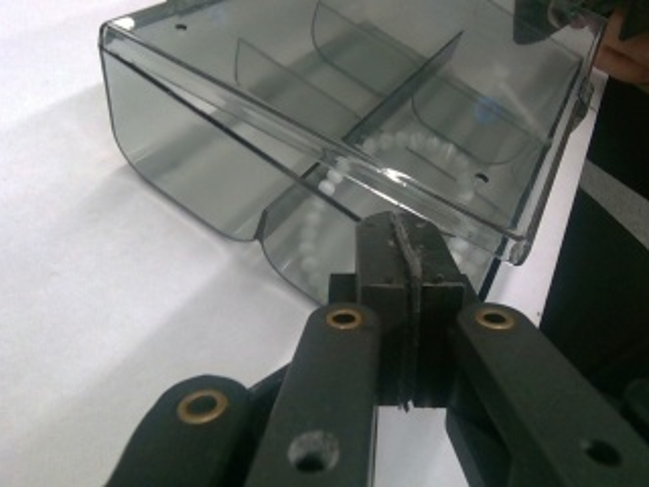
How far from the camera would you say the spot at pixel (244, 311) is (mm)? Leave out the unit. 137
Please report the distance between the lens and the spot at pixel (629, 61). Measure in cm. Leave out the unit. 27.8
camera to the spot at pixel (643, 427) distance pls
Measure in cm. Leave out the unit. 5.3
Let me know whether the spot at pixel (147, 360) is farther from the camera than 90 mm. Yes.
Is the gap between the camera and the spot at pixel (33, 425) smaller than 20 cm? Yes.
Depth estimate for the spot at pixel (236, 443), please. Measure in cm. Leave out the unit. 5.5
